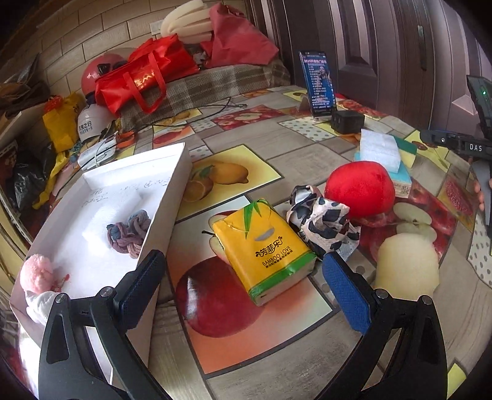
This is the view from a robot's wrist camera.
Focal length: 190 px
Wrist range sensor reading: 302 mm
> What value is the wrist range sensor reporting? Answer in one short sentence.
The wrist range sensor reads 302 mm.
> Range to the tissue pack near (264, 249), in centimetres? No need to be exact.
13
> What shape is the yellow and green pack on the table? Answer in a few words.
A rectangular block
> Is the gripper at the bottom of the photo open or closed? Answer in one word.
Open
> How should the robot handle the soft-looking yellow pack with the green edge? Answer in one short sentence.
Grip it gently by its sides so that it isn't crushed.
